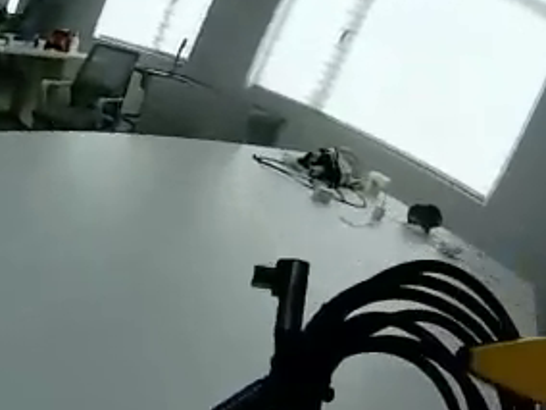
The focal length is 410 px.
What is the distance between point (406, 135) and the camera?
216.4 cm

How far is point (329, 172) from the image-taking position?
4.826ft

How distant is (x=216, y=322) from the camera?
0.45 metres

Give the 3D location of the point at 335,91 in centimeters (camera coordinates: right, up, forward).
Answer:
(36.7, 70.8, 241.4)

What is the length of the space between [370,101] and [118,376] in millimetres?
2221

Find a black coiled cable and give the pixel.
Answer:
(427, 339)

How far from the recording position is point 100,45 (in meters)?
2.69

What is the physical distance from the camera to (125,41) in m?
3.63

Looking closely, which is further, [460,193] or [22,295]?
[460,193]

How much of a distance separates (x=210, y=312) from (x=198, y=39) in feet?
9.84

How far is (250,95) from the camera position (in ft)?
8.98

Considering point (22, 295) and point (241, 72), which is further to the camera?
point (241, 72)

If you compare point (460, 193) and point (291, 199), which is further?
point (460, 193)

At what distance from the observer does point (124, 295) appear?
1.418ft

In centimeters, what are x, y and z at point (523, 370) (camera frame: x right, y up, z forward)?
(9.0, -5.6, 11.6)

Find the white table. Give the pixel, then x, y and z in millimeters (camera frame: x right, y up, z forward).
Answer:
(31, 233), at (-323, -23, 473)

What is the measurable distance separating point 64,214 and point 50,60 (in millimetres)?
3059

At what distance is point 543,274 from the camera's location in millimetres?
1674

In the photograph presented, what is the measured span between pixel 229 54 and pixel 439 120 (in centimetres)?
158.2
